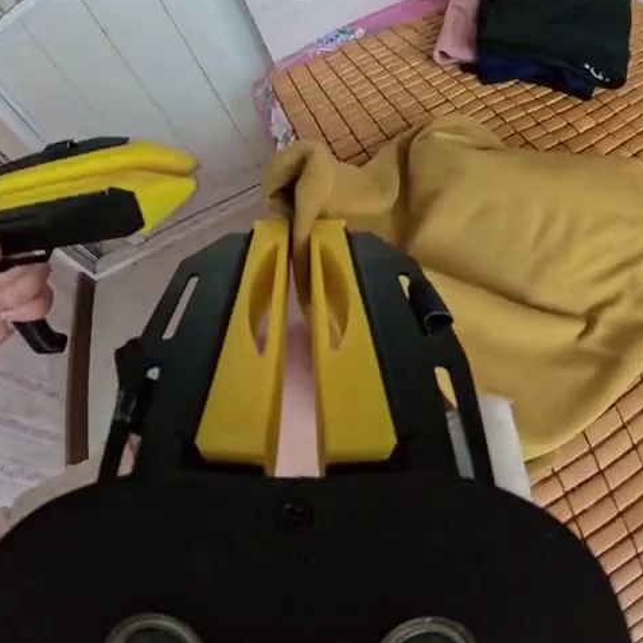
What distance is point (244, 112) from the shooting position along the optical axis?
962 millimetres

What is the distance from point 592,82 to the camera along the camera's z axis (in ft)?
1.34

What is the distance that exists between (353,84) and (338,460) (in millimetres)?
709

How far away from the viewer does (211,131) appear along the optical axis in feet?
3.23

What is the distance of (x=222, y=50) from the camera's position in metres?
0.79

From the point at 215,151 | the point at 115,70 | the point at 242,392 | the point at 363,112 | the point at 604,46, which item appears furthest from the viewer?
the point at 215,151

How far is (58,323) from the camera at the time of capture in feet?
3.83

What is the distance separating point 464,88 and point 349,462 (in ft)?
2.15

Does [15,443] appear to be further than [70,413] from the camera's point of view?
No

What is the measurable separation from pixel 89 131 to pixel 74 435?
0.98m

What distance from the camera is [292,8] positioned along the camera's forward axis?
618 mm

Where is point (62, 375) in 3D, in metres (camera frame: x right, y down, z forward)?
(-0.863, 0.233, 1.120)

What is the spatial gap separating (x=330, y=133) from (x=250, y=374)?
591 millimetres

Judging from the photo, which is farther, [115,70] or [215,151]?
[215,151]

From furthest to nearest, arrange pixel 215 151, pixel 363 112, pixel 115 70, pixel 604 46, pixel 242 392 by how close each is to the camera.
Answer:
pixel 215 151 → pixel 115 70 → pixel 363 112 → pixel 604 46 → pixel 242 392

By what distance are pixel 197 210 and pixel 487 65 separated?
3.393 ft

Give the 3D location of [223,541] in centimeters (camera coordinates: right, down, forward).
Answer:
(-1.3, 3.2, 5.0)

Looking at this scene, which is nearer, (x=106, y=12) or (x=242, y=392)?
(x=242, y=392)

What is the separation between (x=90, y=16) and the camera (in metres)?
0.60

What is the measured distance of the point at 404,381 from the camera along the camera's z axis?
7.6cm

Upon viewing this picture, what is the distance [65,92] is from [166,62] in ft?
0.99

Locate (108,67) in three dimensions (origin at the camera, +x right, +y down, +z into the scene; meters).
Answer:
(-0.563, -0.630, 0.727)

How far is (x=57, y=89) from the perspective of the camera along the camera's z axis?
28.31 inches
